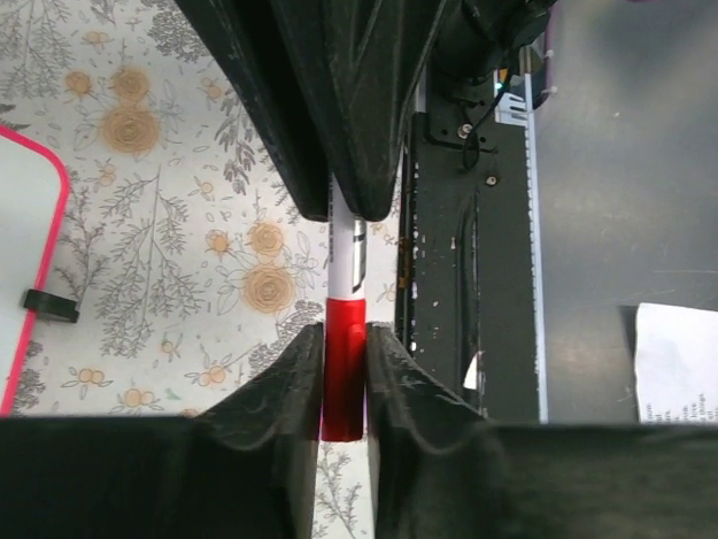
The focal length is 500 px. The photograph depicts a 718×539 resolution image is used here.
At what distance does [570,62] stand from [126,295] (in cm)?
50.8

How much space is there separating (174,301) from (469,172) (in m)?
0.290

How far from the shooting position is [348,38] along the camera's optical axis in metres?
0.099

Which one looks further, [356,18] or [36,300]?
[36,300]

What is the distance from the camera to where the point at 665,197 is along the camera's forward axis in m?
0.533

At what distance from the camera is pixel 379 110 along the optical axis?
4.46 inches

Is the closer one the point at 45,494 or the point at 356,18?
the point at 45,494

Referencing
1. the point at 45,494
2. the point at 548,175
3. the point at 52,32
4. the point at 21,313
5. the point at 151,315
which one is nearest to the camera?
the point at 45,494

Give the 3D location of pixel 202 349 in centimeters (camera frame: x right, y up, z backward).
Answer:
(-11.9, -6.1, -37.5)

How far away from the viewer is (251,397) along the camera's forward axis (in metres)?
0.087

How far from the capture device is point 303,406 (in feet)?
0.276

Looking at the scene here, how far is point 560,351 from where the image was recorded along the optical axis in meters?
0.453

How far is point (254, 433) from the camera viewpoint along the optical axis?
70 mm

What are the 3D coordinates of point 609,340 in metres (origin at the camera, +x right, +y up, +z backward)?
(0.239, -0.068, -0.470)

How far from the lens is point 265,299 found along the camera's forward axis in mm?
397

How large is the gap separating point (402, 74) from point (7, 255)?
310 millimetres

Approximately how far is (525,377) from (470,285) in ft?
0.311
